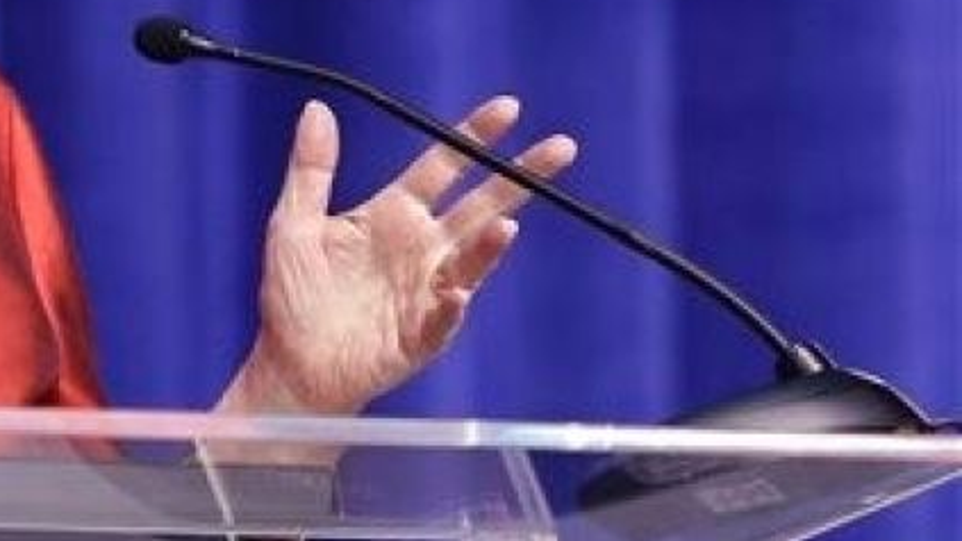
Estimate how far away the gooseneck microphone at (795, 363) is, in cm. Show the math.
Opposite edges: (146, 16), (833, 429)
Actual size parallel to the image plane ≈ 32.0 cm
Size in the image = √((833 - 146)² + (429 - 16)²) = 802 px
Focal length ≈ 18920 px
Distance = focal length · actual size / size in the image = 18920 · 32.0 / 802 = 754.9 cm
